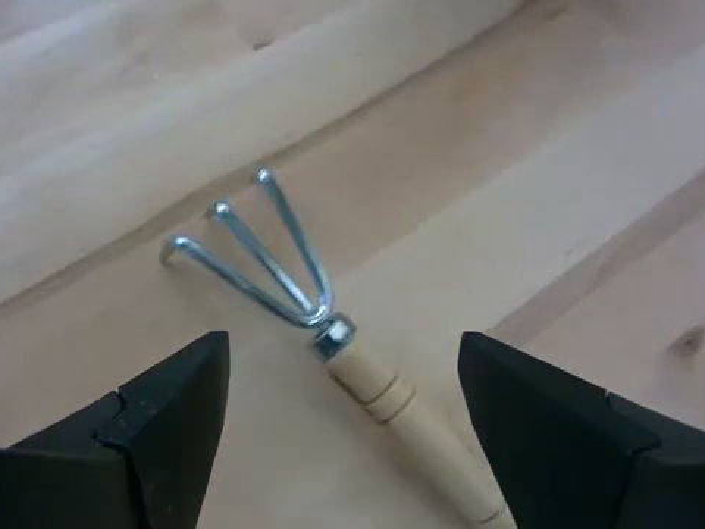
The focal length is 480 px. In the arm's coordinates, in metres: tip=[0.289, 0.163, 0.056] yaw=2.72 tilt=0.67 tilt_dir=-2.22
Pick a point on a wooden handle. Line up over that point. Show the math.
Wooden handle: pixel (385, 396)
Spot straight below the gripper: (309, 371)
Gap right in the image ~ 0.021 m
Gap up in the image ~ -0.008 m
Image right, in the arm's axes = (cos(yaw), sin(yaw)) = (cos(2.72), sin(2.72)) = (-0.912, 0.409)
Image up, in the arm's axes = (-sin(yaw), cos(yaw)) = (-0.409, -0.912)
Move = gap right * image right + gap up * image up = 0.021 * (-0.912, 0.409) + (-0.008) * (-0.409, -0.912) = (-0.016, 0.016) m
New position = tip + move = (0.289, 0.163) + (-0.016, 0.016) = (0.273, 0.179) m
Distance to move = sqrt((-0.016)**2 + 0.016**2) = 0.023 m
Lined up before moving (within 0.02 m)? 0.023 >= 0.02, so no
